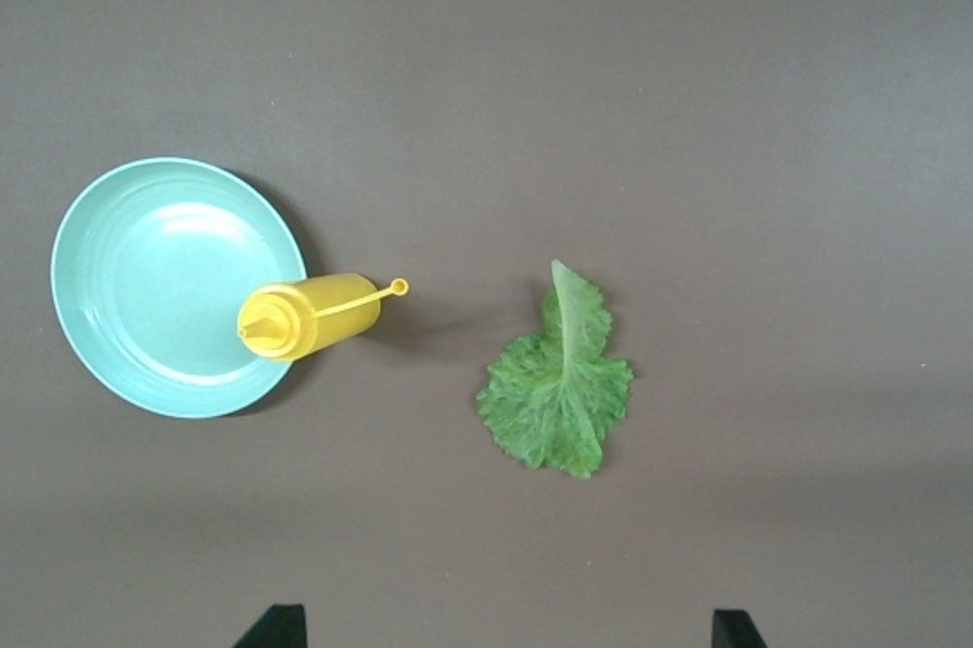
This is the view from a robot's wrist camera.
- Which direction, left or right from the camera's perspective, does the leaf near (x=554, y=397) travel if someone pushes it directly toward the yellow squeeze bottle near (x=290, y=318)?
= left
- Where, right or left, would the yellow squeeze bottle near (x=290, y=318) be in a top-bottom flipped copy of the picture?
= left
